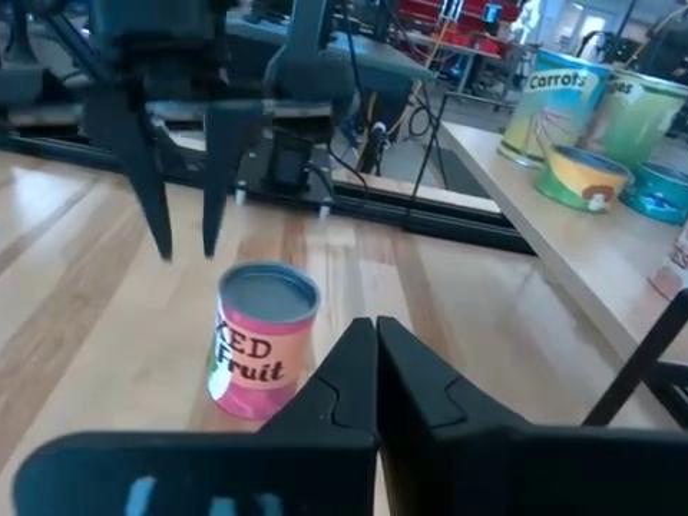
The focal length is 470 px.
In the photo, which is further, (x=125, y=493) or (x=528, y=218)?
(x=528, y=218)

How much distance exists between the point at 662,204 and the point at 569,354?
0.163m

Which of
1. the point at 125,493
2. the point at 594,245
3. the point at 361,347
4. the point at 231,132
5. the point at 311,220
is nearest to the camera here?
the point at 125,493

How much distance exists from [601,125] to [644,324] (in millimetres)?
302

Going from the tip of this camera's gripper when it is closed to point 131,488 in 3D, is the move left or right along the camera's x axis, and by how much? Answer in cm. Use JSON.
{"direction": "left", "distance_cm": 2.2}

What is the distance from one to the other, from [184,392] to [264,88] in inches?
8.13

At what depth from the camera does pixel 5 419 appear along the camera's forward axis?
0.260 meters

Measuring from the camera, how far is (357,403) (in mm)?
64

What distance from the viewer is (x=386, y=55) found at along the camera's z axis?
1.098 m

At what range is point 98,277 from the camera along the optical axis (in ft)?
1.272

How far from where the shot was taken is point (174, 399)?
303 mm

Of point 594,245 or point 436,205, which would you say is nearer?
point 594,245

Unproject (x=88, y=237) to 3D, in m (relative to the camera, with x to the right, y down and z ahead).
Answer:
(-0.250, -0.020, 0.434)

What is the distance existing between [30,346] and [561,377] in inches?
17.26

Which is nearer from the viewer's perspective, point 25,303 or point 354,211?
point 25,303

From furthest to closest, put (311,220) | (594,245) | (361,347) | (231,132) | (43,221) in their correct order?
1. (311,220)
2. (43,221)
3. (594,245)
4. (231,132)
5. (361,347)

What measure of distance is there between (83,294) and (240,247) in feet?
0.531

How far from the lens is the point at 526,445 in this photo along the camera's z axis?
38 millimetres

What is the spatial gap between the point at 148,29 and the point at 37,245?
0.975 ft

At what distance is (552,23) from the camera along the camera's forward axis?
12.426 ft

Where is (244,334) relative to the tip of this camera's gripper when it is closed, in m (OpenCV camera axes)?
(-0.065, 0.026, 0.159)

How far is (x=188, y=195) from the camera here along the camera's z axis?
553 millimetres

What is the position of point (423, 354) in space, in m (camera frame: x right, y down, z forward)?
(0.014, 0.018, 0.084)

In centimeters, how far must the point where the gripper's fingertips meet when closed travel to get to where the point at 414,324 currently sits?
34.2

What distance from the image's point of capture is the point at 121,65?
0.218 metres

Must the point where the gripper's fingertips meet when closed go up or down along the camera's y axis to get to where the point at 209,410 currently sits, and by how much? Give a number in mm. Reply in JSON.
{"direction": "down", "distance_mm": 83}

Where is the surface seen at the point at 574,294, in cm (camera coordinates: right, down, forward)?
(13.2, 2.1, 26.8)
